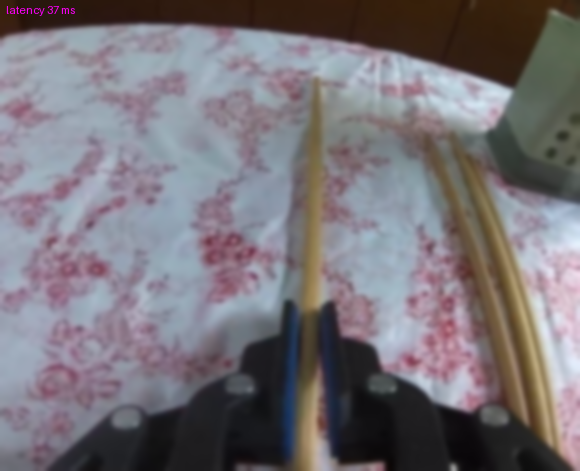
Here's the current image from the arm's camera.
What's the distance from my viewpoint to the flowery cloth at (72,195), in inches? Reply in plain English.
Depth: 5.9 inches.
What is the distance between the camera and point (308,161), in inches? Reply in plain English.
7.1 inches from the camera.
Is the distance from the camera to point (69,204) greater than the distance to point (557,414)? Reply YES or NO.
YES
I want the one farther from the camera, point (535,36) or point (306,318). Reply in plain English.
point (535,36)
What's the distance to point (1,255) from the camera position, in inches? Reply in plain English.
I'd estimate 4.9 inches.
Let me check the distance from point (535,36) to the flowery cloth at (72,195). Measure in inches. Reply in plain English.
Looks like 61.3 inches.
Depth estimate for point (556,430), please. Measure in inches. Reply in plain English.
Looks like 4.1 inches.
